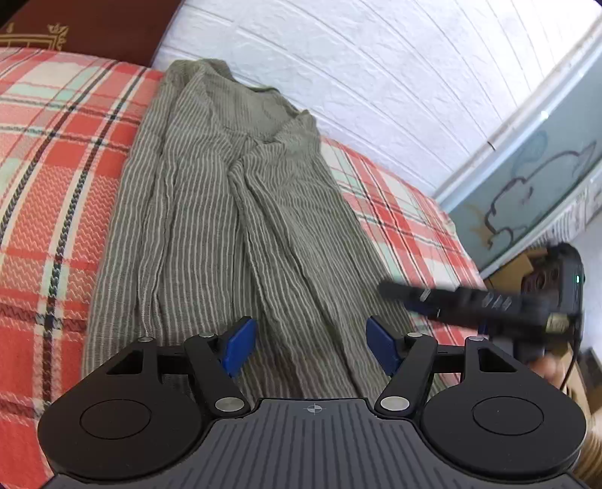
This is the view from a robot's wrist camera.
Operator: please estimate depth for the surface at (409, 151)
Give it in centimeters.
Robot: Approx. 58.2 centimeters.
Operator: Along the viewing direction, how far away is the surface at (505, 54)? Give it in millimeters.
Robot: Approx. 385 millimeters.
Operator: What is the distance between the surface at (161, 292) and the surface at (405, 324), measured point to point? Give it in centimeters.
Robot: Approx. 17.5 centimeters.
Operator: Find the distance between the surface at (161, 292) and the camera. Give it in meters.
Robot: Approx. 0.127 meters.
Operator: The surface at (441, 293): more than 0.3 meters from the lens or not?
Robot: No.
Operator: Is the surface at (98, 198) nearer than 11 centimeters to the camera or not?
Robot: No.
